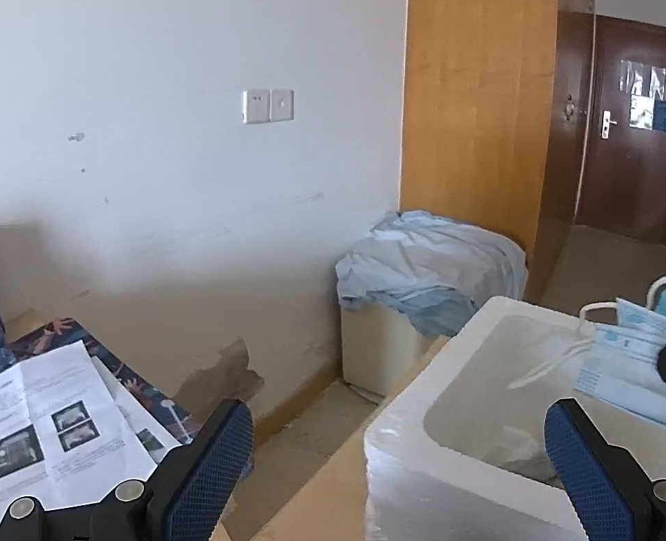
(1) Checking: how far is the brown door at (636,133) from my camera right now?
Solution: 9.5ft
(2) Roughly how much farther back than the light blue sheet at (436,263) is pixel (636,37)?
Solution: 4.0ft
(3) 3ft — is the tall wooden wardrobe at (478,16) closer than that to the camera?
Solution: no
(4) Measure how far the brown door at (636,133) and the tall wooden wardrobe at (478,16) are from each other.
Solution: 8.7ft
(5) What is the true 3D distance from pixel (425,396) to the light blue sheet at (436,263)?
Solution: 3.9ft
